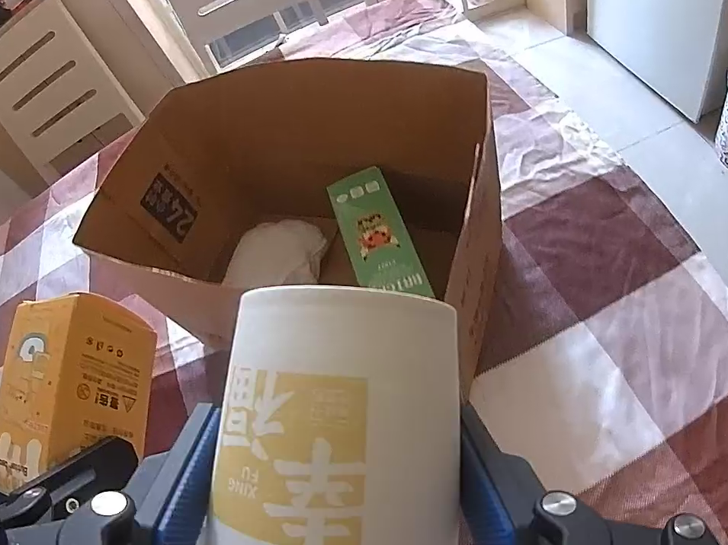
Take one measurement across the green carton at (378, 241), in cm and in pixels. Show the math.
True size ≈ 4.0 cm
Edge pixels: (348, 255), (407, 229)
Size in the image = √((407 - 348)² + (255 - 229)²) = 64 px
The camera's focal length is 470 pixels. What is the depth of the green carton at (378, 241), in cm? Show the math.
Distance = focal length × true size / size in the image = 470 × 4.0 / 64 = 29.4 cm
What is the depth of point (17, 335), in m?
0.157
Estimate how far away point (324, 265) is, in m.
0.384
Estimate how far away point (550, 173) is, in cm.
36.5
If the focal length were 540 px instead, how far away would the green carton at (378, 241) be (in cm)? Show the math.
Distance = focal length × true size / size in the image = 540 × 4.0 / 64 = 33.8 cm
